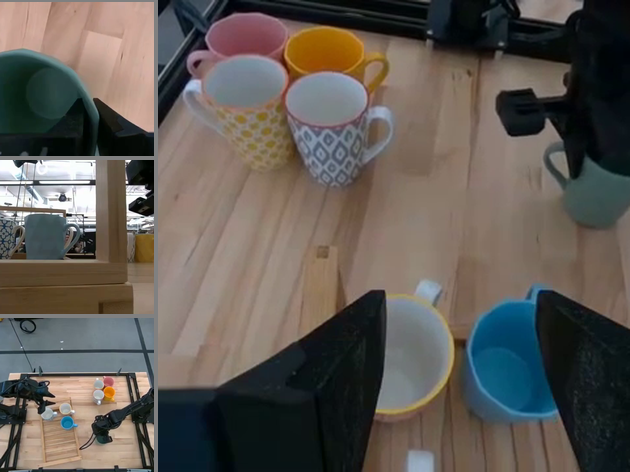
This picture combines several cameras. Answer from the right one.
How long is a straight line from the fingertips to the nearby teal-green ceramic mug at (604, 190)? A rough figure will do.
I estimate 38cm.

